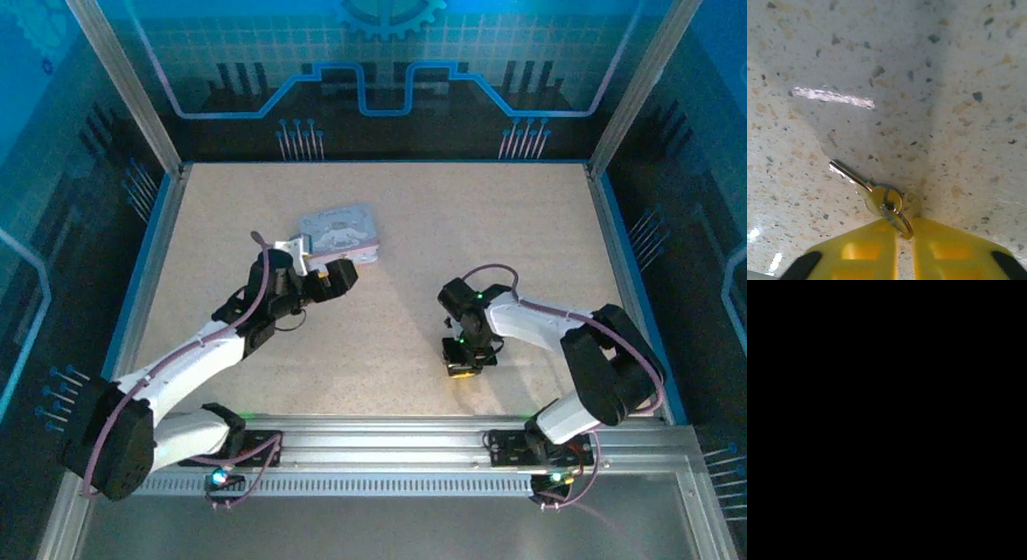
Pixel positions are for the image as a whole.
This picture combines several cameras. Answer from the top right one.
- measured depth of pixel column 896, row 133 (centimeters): 6.9
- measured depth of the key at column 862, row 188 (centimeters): 8.4
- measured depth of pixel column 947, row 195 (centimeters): 7.8
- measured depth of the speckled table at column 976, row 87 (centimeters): 5.6
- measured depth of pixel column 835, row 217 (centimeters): 10.1
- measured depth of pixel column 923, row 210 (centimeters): 8.5
